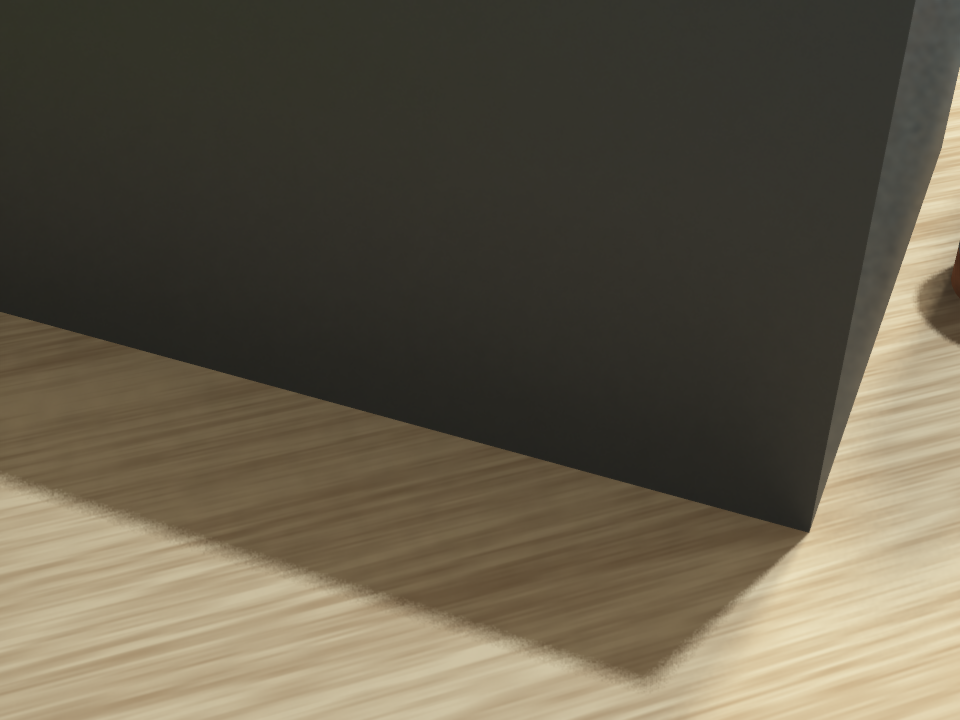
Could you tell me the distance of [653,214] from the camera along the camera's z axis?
1.317 feet

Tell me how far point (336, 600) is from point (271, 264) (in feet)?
0.395

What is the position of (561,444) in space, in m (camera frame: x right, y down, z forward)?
(0.027, 0.028, 0.459)

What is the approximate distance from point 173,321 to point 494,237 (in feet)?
0.449

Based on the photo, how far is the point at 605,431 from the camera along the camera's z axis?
44.9 cm

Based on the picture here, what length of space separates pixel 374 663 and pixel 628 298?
0.129 m

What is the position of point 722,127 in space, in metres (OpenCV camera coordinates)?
(0.065, -0.063, 0.379)

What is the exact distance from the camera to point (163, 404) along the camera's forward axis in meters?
0.488

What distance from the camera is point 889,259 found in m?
0.492

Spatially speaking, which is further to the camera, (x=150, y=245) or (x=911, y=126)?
(x=150, y=245)

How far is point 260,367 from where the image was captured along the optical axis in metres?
0.495

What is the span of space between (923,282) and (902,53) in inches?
9.12

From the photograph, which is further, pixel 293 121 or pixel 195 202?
pixel 195 202

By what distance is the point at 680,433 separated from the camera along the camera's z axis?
43.8 centimetres

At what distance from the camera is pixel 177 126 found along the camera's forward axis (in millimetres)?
453

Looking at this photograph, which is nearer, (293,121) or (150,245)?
(293,121)

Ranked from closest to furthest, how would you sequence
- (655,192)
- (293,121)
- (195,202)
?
1. (655,192)
2. (293,121)
3. (195,202)

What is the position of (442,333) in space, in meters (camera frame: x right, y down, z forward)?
(-0.012, -0.009, 0.455)

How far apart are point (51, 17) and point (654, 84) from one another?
0.200 m

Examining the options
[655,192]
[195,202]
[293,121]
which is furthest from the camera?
[195,202]

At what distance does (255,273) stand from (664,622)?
0.587ft

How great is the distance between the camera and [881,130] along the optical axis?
1.189 feet

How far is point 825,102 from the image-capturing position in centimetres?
36.4
